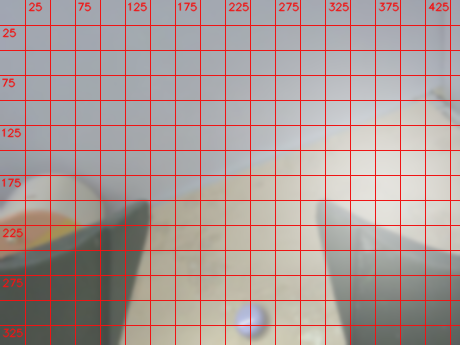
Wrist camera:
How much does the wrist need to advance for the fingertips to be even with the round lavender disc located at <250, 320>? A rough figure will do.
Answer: 2cm.
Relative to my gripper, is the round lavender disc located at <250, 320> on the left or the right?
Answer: Right.
